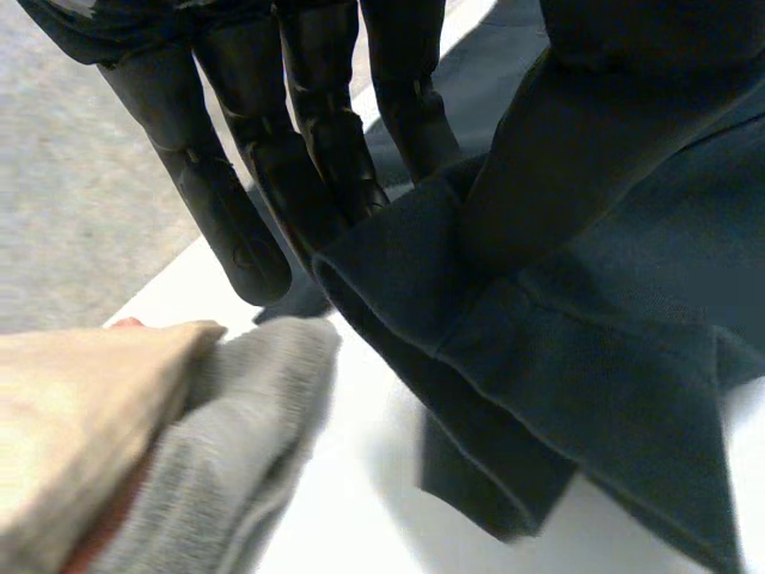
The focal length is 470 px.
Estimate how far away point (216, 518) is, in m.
0.184
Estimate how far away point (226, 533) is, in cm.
18.5
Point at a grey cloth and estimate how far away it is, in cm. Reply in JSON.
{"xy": [224, 472], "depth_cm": 19.0}
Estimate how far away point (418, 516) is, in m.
0.193
